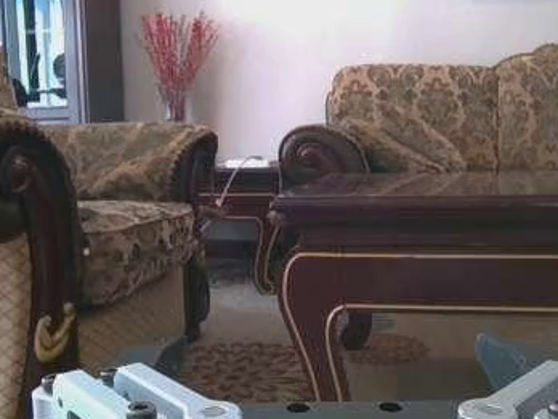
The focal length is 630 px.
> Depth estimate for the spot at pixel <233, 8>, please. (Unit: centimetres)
around 319.8 centimetres
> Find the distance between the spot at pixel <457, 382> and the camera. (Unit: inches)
around 60.9 inches
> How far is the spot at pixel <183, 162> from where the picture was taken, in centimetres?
around 178.1 centimetres
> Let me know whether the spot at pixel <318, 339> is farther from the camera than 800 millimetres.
yep
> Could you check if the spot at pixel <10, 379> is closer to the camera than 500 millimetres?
nope
